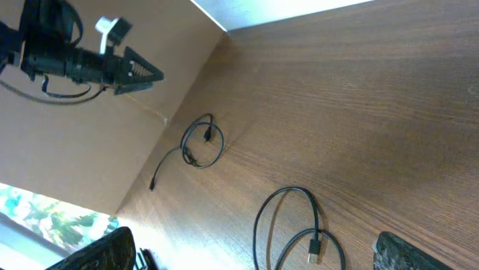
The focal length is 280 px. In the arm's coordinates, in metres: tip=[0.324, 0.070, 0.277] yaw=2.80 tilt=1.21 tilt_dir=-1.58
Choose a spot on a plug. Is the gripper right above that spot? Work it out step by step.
Plug: pixel (315, 242)
Spot straight below the gripper: below the image
Offset right in the image ≈ -0.139 m
Offset up in the image ≈ 0.099 m
Image right, in the arm's axes = (cos(yaw), sin(yaw)) = (cos(2.80), sin(2.80)) = (-0.942, 0.335)
Image up, in the arm's axes = (-sin(yaw), cos(yaw)) = (-0.335, -0.942)
Move = offset right * image right + offset up * image up = -0.139 * (-0.942, 0.335) + 0.099 * (-0.335, -0.942) = (0.098, -0.140) m
Target = tip + move = (0.324, 0.070) + (0.098, -0.140) = (0.422, -0.070) m
Length of the move = sqrt(0.098^2 + (-0.140)^2) = 0.171 m
Lined up (within 0.02 m)? 0.171 >= 0.02, so no
